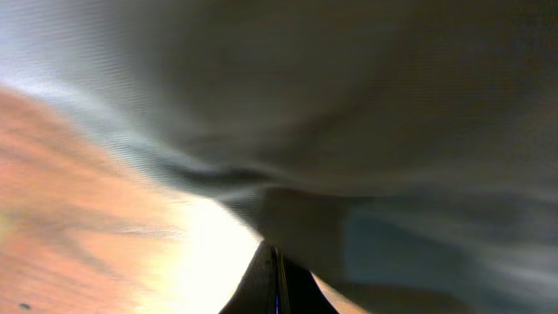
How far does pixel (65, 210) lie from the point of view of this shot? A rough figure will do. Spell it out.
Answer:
Eleven centimetres.
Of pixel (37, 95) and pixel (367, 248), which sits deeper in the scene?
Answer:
Pixel (367, 248).
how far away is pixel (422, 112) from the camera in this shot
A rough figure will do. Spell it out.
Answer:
Seven centimetres.
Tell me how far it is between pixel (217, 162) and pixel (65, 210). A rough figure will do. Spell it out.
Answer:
Seven centimetres.
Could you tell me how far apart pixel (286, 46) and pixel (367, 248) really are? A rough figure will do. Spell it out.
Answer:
Seven centimetres.
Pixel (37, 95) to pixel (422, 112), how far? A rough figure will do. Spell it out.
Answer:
Ten centimetres.
